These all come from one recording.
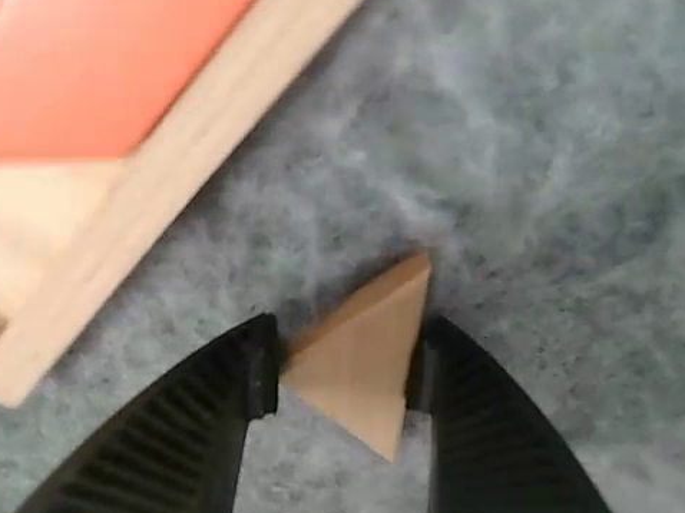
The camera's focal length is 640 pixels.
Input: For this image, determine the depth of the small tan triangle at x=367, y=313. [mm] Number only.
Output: 108
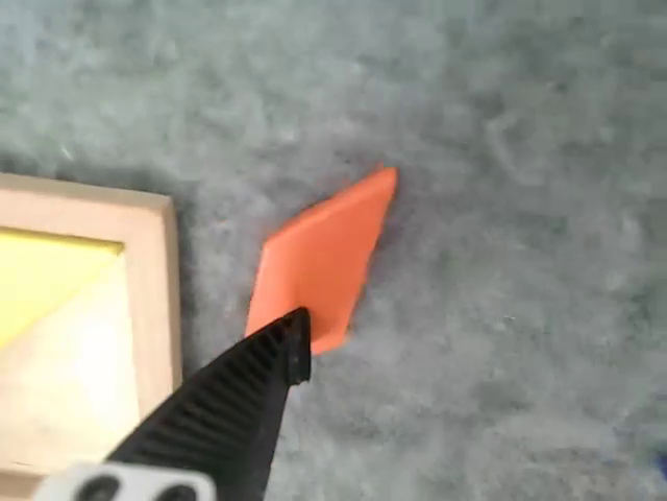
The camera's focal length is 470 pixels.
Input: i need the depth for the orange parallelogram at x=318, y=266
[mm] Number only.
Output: 113
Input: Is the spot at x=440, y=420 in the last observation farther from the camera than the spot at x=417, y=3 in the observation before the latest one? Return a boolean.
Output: True
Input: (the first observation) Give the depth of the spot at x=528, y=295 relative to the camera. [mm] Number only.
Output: 114
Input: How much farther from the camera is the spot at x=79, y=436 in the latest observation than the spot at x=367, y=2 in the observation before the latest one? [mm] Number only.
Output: 61
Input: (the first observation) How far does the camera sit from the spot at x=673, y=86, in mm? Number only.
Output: 92
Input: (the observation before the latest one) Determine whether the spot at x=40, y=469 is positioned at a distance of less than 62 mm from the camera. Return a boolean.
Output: False
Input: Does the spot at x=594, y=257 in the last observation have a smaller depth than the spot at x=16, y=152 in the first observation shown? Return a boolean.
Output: False
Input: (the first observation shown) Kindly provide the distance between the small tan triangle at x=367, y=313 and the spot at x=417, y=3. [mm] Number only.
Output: 49
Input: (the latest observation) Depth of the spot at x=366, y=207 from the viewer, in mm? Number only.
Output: 109
